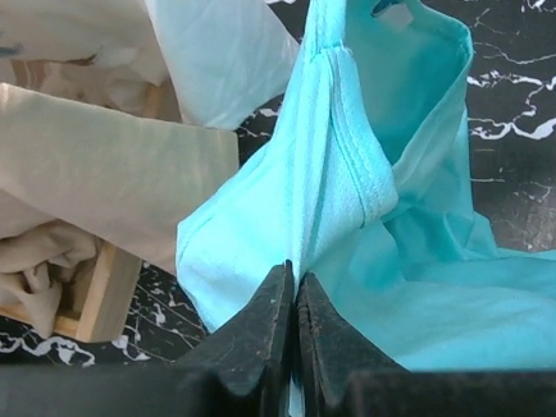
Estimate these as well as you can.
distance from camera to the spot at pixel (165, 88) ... 49.1 centimeters
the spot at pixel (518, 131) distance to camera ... 45.2 centimeters
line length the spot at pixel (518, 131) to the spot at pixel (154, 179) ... 34.6 centimeters
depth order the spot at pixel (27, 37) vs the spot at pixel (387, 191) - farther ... the spot at pixel (27, 37)
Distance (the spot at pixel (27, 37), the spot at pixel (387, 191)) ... 29.9 centimeters
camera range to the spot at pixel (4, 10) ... 30.1 centimeters
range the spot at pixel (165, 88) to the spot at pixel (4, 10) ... 19.7 centimeters
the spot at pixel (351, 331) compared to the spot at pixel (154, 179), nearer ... the spot at pixel (351, 331)
